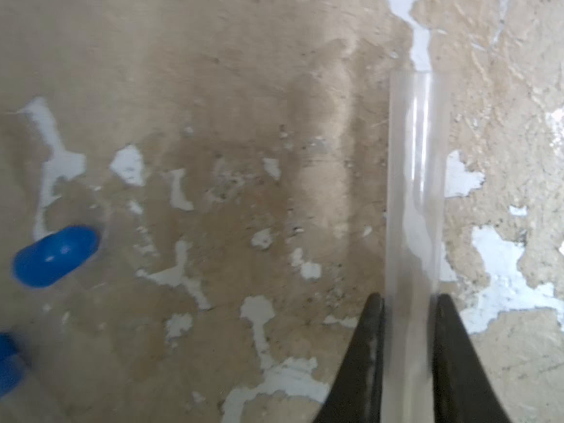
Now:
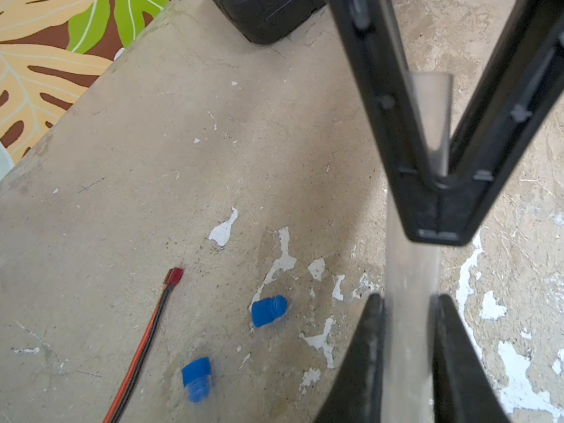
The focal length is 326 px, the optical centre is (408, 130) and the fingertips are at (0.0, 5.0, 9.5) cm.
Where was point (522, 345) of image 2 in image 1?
[512, 227]
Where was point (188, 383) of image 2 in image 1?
out of view
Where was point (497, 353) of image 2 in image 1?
[470, 245]
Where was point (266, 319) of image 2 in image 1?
[58, 272]
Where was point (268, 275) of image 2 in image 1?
[43, 191]
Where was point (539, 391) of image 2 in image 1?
[537, 285]
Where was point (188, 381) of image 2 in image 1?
out of view
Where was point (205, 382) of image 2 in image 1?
[5, 369]
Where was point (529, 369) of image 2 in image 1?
[522, 259]
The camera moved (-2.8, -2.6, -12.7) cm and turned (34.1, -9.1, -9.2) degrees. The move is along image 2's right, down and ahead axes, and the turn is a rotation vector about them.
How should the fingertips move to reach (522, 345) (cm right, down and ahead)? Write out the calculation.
Match in image 1: (512, 227)
Lens distortion: small
Corrected for the turn = (512, 227) rotated by (-34.1, 9.1, 9.2) degrees = (603, 594)
Parallax in y = 594 - 345 = 249 px
Pixels from centre = 594 - 130 = 464 px
Depth = (focal length · move down - pixels from centre · move ahead) / parallax = (326 · (-2.6) - 464 · (-12.7)) / 249 = (-847.6 - (-5892.8)) / 249 = 5045.2 / 249 = 20.3 cm
Right of the camera ≈ 7.1 cm
Down from the camera ≈ 12.6 cm
From the fingertips = (right, down, depth) - fingertips = (7.1, 12.6, 20.3) - (0.0, 5.0, 9.5) = (7.1, 7.6, 10.8) cm
Is that point where the fingertips would close? no
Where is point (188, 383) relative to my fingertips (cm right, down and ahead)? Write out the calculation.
Match in image 1: out of view, so can't triangulate
Depth ≈ 21.2 cm
Right of the camera ≈ -14.4 cm
Down from the camera ≈ 15.5 cm
From the fingertips = (right, down, depth) - fingertips = (-14.4, 15.5, 21.2) - (0.0, 5.0, 9.5) = (-14.4, 10.5, 11.7) cm
Is that point where the fingertips would close? no
